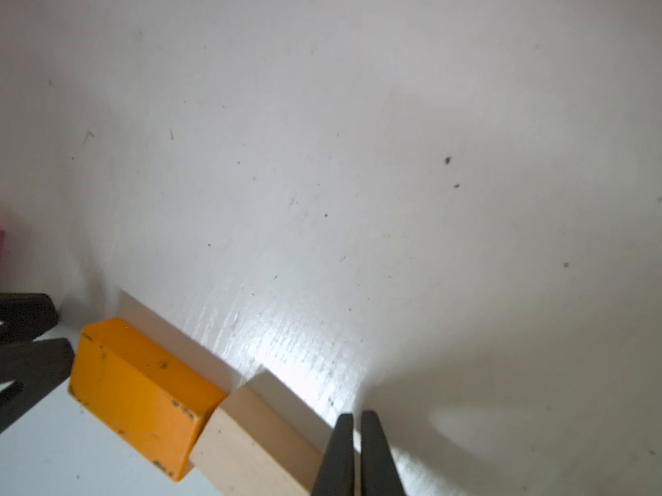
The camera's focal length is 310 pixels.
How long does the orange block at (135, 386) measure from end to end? Estimated 5.6 cm.
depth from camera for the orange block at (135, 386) About 10.8 cm from the camera.
